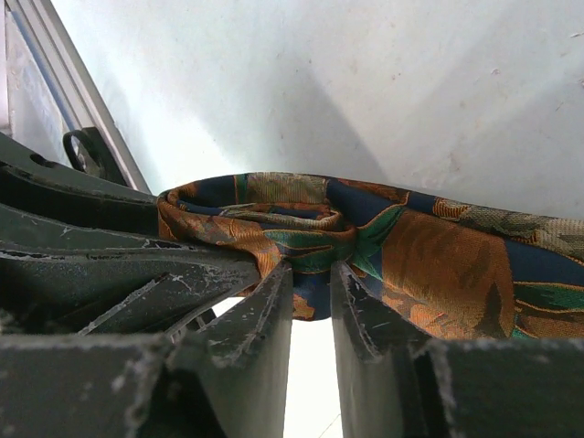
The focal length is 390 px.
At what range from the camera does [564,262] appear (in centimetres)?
10.0

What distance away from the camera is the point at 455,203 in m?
0.13

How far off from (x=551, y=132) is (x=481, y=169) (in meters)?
0.02

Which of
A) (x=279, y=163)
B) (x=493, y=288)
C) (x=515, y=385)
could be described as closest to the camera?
(x=515, y=385)

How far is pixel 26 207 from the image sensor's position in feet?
0.46

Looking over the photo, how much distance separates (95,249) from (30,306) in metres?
0.03

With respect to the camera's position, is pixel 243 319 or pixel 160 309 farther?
pixel 160 309

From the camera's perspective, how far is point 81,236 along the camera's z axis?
0.408 feet

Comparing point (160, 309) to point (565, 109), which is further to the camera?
point (160, 309)

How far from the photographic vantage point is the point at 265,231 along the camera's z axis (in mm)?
138

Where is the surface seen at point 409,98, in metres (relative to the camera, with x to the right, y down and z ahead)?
(0.040, -0.041, 0.131)

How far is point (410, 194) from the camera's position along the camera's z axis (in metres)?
0.14

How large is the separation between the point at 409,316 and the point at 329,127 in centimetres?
8.0

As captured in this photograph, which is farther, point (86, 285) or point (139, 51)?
point (139, 51)

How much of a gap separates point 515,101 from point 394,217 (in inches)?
2.04

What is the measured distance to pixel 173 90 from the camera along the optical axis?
239mm

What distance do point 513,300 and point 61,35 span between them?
39.7cm

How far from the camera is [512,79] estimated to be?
0.11m

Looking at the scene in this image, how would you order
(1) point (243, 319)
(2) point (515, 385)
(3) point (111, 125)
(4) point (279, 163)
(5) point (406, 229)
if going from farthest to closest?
(3) point (111, 125)
(4) point (279, 163)
(5) point (406, 229)
(1) point (243, 319)
(2) point (515, 385)

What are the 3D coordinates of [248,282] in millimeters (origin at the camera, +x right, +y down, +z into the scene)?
(-17, 25, 154)

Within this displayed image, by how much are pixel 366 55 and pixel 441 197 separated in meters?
0.06

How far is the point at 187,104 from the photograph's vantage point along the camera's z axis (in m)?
0.23

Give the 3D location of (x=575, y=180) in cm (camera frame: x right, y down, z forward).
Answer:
(7.8, -1.1, 10.3)
